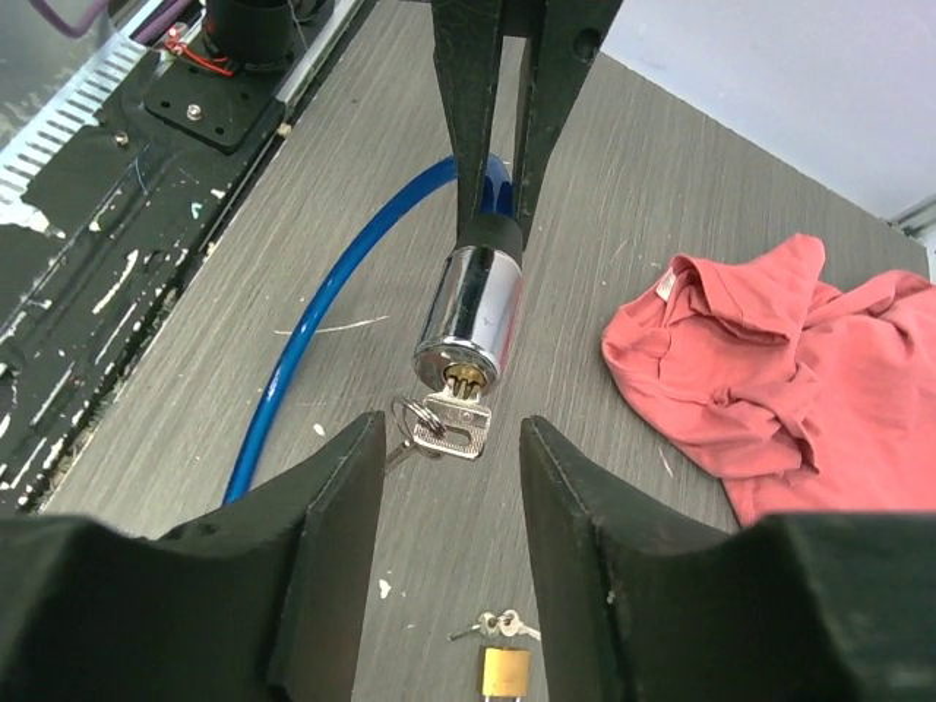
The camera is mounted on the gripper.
Query: How far do the fingertips need to slide left or right to match up with the small brass padlock @ (x=505, y=676)? Roughly is fine.
Result: Right 1 in
Query: fingers to the key @ (x=512, y=628) how far
Roughly is fine.
Result: 11 in
